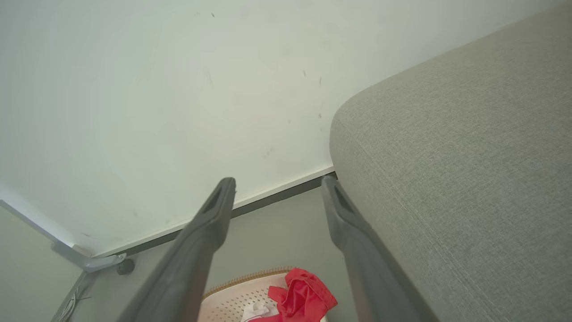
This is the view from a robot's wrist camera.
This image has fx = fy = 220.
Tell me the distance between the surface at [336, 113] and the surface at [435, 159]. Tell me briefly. It's about 27.8 cm.
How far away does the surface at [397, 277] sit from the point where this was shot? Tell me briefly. Estimated at 6.3 cm.
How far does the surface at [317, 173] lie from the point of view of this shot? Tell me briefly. The depth is 74.8 cm.
